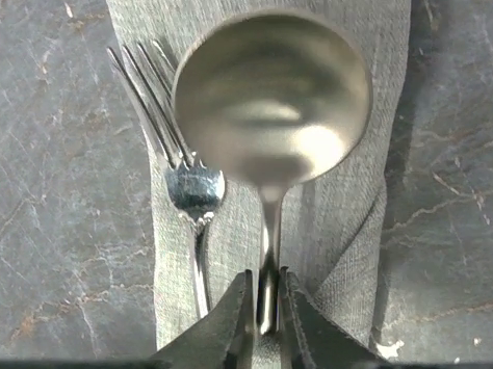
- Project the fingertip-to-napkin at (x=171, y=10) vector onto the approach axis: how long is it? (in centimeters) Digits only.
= 9
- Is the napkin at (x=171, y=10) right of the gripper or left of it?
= left
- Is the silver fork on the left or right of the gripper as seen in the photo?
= left
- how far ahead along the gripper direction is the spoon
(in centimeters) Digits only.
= 3
